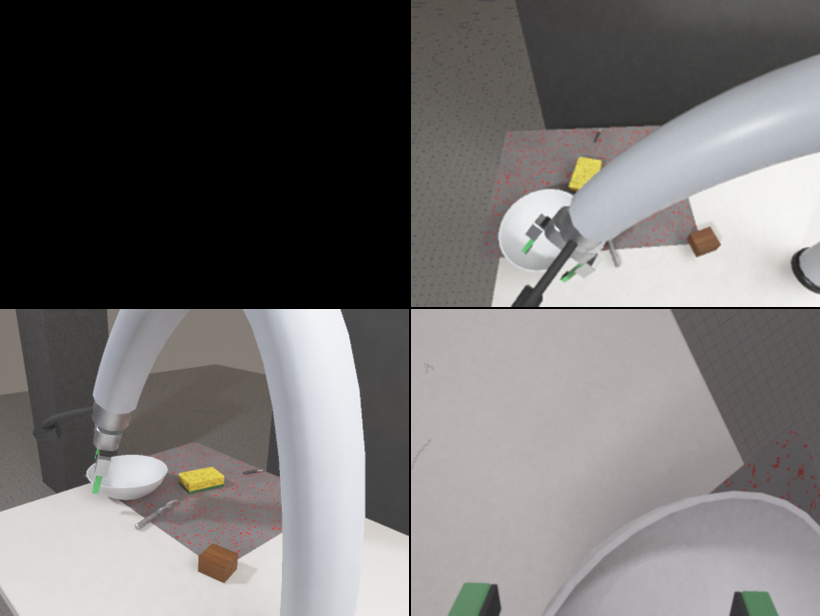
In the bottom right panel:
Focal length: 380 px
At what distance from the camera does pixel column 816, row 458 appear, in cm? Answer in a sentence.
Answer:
Measured from the camera, pixel column 816, row 458 is 140.2 centimetres away.
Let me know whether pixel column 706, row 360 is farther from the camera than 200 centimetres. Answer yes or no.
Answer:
No
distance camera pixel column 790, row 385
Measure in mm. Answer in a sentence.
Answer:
The depth of pixel column 790, row 385 is 1282 millimetres.
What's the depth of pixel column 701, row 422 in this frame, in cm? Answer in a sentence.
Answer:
The z-distance from the camera to pixel column 701, row 422 is 20.8 centimetres.
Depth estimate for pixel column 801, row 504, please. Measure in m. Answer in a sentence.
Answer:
Seen from the camera, pixel column 801, row 504 lies at a depth of 0.250 metres.
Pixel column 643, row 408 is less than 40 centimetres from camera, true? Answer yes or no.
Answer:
Yes
